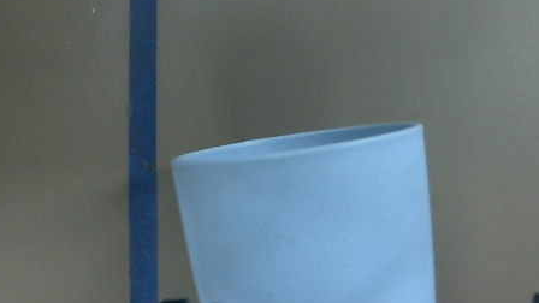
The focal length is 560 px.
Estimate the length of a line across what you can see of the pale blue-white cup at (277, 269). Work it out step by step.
True span: about 9.2 cm
Opposite edges: (194, 277), (432, 257)
Span in pixels = sqrt((432 - 194)^2 + (277 - 257)^2) = 239 px
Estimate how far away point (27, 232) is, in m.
0.22
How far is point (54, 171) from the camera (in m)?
0.22
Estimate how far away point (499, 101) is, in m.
0.26
